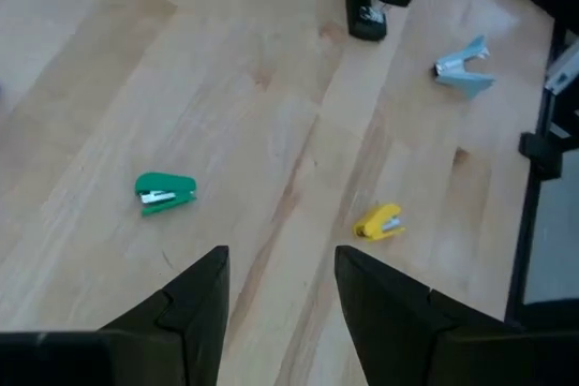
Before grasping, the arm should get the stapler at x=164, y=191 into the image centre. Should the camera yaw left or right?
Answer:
left
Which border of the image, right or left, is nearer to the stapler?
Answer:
left
